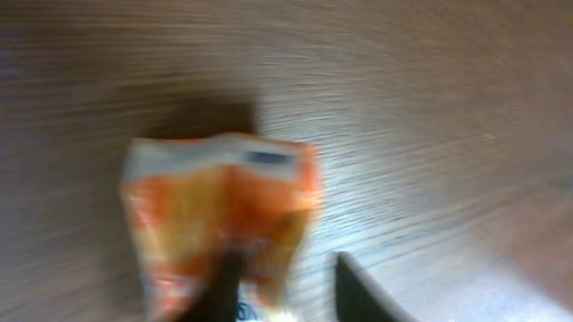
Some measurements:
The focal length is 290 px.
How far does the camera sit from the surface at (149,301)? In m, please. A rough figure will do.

approx. 0.10 meters

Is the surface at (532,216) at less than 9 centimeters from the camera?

no

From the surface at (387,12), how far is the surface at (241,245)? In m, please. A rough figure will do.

approx. 0.09 meters

